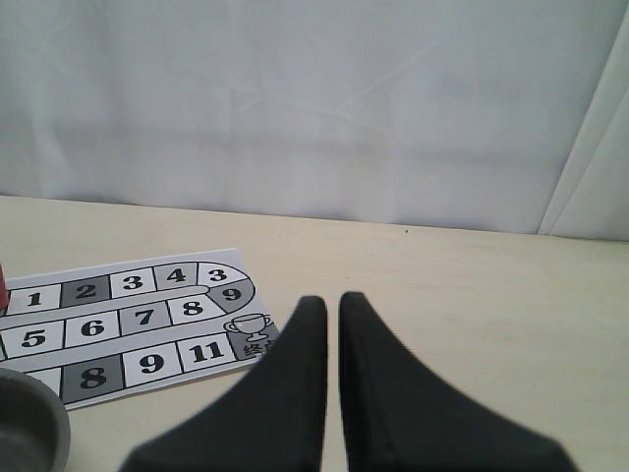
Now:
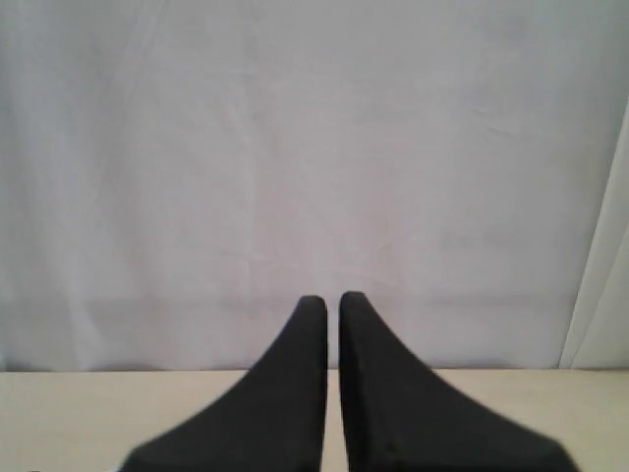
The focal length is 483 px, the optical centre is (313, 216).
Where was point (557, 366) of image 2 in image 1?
[536, 231]
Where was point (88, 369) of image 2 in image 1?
[53, 199]
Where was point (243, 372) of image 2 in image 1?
[217, 214]
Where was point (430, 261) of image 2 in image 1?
[424, 107]
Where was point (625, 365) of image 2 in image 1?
[603, 236]
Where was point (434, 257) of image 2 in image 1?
[428, 103]
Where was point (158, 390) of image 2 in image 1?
[127, 220]
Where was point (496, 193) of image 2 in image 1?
[503, 34]
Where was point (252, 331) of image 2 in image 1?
[229, 172]
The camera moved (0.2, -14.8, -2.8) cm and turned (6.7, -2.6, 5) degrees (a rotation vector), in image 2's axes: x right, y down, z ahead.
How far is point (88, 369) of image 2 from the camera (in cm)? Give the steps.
Same point in image 1: (53, 199)
Lens distortion: small
Corrected for the turn = (53, 199) rotated by (-6.7, 2.6, -5) degrees = (81, 277)
Shift in y = 277 - 369 = -92 px
Pixels from centre = 277 - 216 = 61 px
Depth = (focal length * move down - pixels from centre * move ahead) / shift = (483 * (-14.8) - 61 * (-2.8)) / (-92) = (-7148.4 - (-170.8)) / (-92) = -6977.6 / (-92) = 75.8 cm
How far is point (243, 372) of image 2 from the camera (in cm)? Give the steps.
Same point in image 1: (217, 214)
Lens distortion: small
Corrected for the turn = (217, 214) rotated by (-6.7, 2.6, -5) degrees = (242, 278)
Shift in y = 278 - 372 = -94 px
Pixels from centre = 278 - 216 = 62 px
Depth = (focal length * move down - pixels from centre * move ahead) / shift = (483 * (-14.8) - 62 * (-2.8)) / (-94) = (-7148.4 - (-173.6)) / (-94) = -6974.8 / (-94) = 74.2 cm
